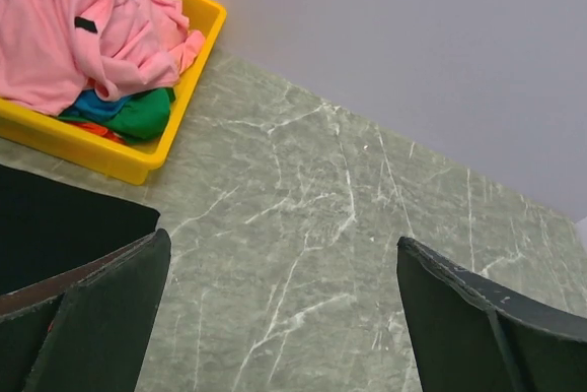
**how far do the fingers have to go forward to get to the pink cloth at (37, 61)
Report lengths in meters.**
0.265 meters

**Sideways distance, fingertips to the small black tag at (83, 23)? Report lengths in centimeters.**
20.8 centimeters left

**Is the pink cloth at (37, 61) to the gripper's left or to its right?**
left

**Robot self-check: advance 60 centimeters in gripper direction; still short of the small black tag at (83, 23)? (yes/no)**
no

